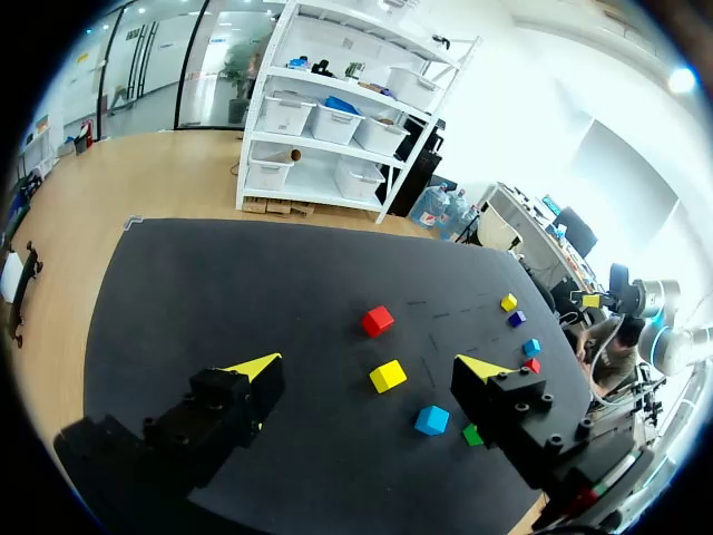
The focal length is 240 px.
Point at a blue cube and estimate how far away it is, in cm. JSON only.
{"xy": [431, 420], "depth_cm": 24.2}
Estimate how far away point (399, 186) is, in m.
1.738
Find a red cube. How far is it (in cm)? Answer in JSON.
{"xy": [377, 320], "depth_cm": 31.8}
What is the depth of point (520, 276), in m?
0.713
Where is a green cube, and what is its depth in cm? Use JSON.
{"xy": [471, 435], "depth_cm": 25.6}
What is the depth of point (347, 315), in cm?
33.9
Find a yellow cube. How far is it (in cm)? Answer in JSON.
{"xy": [387, 376], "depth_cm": 26.6}
